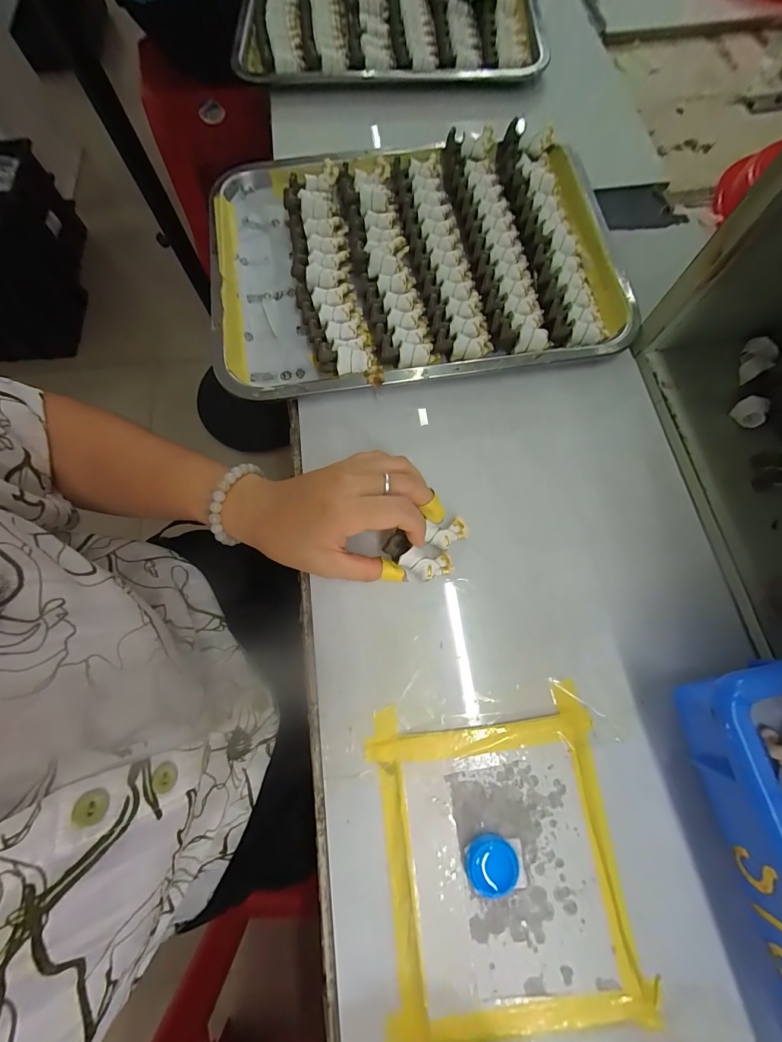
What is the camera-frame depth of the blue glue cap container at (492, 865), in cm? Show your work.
Edges: (491, 833), (491, 899)
True span across the view ≈ 3.9 cm
Span in the image = 899 - 833 = 66 px
Focal length ≈ 370 px
Depth = focal length * true span / span in the image = 370 * 3.9 / 66 = 21.9 cm
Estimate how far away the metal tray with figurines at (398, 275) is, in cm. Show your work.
Edges: (212, 332), (626, 278)
True span across the view ≈ 37.3 cm
Span in the image = sqrt((626 - 212)^2 + (332 - 278)^2) = 418 px
Depth = focal length * true span / span in the image = 370 * 37.3 / 418 = 33.0 cm
